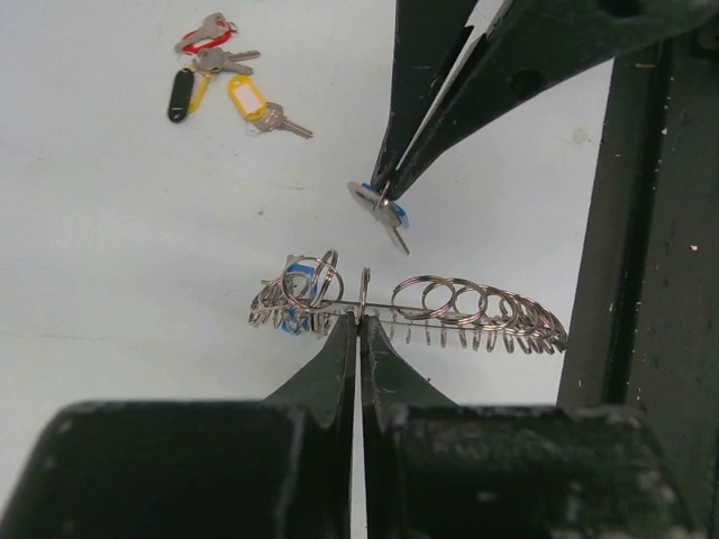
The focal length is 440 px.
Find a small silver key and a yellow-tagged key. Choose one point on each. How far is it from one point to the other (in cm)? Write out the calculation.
Small silver key: pixel (216, 25), depth ≈ 38.9 cm
Yellow-tagged key: pixel (245, 96), depth ≈ 37.1 cm
Gap in the image plane ≈ 7.8 cm
Depth gap = 38.9 − 37.1 = 1.8 cm
Distance = √(gap in the image plane² + depth gap²) = √(7.8² + 1.8²) = 8.0 cm
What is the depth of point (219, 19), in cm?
39.0
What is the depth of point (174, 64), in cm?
39.0
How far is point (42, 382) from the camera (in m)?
0.35
